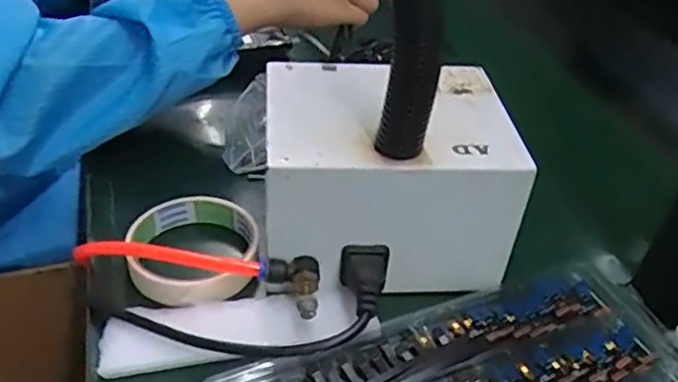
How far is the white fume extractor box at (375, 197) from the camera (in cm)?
42.6
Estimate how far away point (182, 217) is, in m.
0.40
